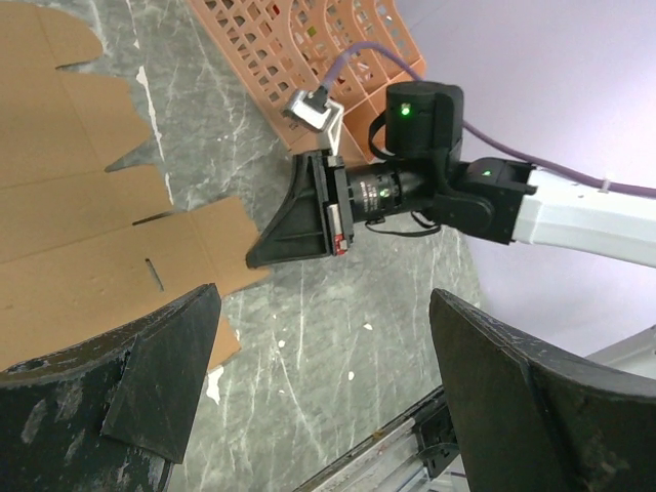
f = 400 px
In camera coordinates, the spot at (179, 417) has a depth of 12.0 cm.
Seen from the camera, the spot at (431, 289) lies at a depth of 65.1 cm.
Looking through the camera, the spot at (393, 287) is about 57.9 cm away.
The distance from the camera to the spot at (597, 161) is 68.3 cm.
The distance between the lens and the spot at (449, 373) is 13.2 cm.
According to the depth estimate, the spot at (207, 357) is 14.5 cm from the camera.
